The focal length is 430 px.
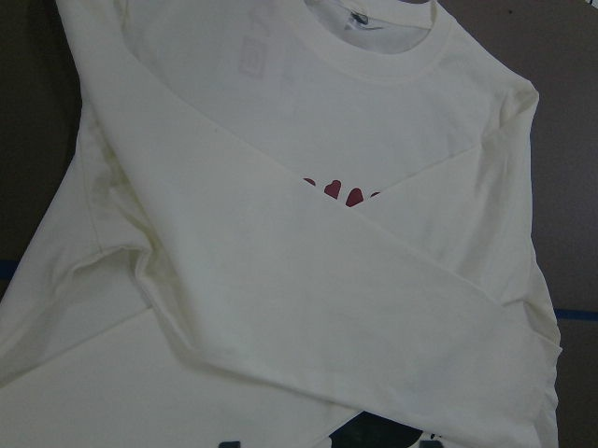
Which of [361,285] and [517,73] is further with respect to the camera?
[517,73]

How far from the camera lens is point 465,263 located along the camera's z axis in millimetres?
393

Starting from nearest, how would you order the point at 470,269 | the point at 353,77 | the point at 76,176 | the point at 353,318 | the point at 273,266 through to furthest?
the point at 76,176 < the point at 273,266 < the point at 353,318 < the point at 353,77 < the point at 470,269

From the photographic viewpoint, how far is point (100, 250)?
0.827ft

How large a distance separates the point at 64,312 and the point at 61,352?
0.071 feet

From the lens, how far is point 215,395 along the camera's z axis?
0.272 meters

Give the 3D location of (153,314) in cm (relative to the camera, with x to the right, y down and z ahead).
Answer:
(-8.8, 5.3, 26.1)

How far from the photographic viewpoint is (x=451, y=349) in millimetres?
373

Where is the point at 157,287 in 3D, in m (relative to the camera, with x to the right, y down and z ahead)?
(-0.086, 0.037, 0.264)

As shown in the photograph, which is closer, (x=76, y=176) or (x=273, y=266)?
(x=76, y=176)

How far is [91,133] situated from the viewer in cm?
25.8

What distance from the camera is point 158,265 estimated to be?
266mm

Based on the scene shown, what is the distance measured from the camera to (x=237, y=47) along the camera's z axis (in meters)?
0.312

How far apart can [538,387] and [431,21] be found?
0.367 metres

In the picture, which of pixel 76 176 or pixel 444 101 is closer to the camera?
pixel 76 176

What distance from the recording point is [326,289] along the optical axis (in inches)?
12.61

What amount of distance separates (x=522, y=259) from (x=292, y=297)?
0.258 meters

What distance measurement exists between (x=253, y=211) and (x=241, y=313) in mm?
70

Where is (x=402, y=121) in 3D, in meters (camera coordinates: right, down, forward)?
(0.089, -0.091, 0.379)

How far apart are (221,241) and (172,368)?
84 mm

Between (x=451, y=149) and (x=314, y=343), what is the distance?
0.224 meters

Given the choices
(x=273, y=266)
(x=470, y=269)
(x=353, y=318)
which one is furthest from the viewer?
(x=470, y=269)

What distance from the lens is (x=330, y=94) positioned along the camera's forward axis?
1.135ft
